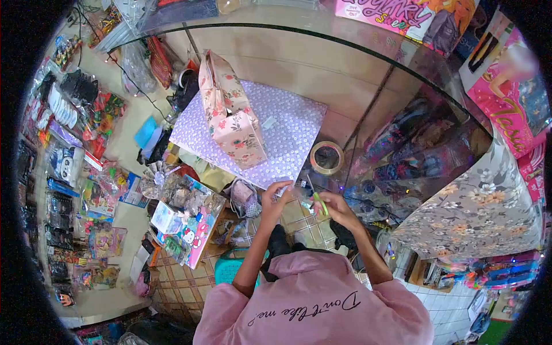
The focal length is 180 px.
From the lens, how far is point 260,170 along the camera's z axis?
0.504 metres

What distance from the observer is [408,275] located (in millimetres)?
1207

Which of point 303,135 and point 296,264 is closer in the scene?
point 296,264

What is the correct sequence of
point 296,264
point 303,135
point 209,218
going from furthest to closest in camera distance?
1. point 209,218
2. point 303,135
3. point 296,264

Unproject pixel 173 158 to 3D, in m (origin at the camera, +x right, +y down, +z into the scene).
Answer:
(-0.756, -0.083, 0.998)

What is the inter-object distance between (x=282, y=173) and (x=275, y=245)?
3.468ft

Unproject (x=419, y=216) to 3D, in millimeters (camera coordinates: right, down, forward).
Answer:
(246, 84, 255)

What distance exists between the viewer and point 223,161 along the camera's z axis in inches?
20.45

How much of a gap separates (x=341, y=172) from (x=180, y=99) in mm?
721

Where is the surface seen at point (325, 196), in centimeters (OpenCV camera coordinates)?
(9.8, 6.7, 44.5)

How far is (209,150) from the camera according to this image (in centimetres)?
52.5

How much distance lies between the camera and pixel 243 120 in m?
0.302

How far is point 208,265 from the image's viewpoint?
133.9cm

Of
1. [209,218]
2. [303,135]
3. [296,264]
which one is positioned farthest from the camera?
[209,218]

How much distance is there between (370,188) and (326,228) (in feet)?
2.957

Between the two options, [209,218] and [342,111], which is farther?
[209,218]

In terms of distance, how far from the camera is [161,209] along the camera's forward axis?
799 mm

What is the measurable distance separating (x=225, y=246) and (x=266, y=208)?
44.80 inches

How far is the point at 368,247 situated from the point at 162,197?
0.988 meters

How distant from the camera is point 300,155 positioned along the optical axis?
50.9cm

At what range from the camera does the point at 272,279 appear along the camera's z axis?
0.370 m

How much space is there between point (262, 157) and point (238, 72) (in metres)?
0.364
